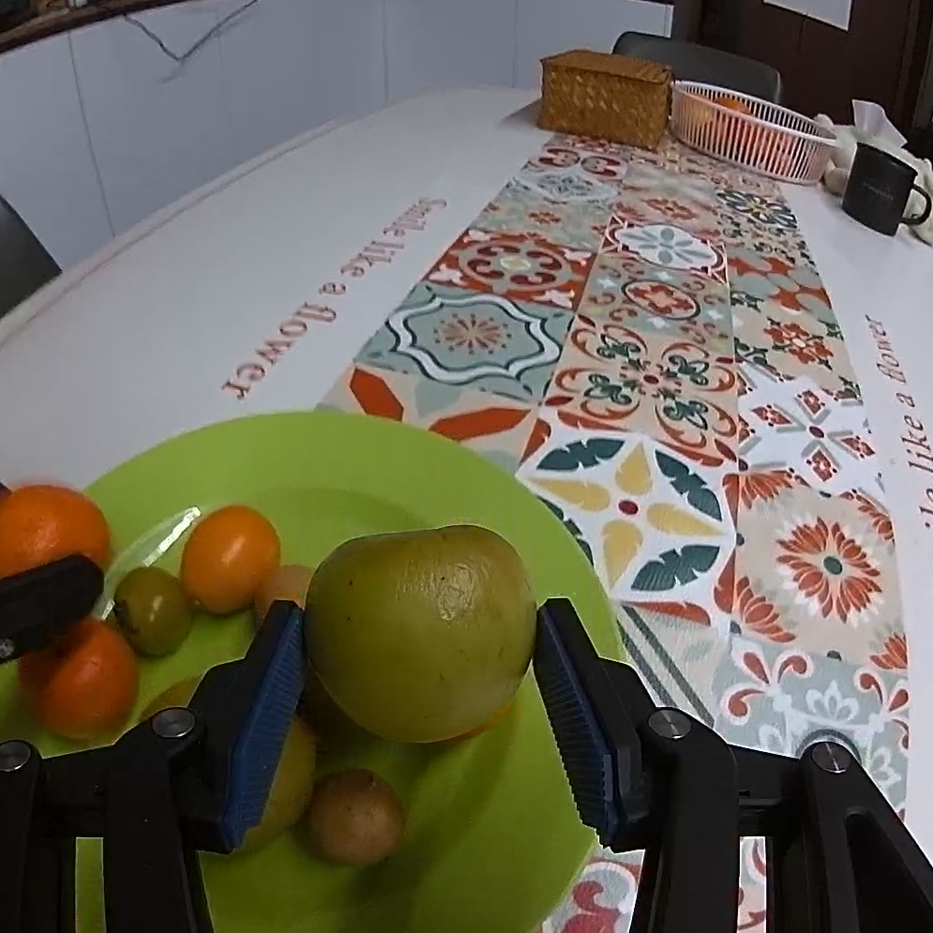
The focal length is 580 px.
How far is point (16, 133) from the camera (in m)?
0.655
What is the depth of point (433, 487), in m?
0.216
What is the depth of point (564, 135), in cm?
62.8
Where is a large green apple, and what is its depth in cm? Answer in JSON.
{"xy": [421, 627], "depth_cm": 9.9}
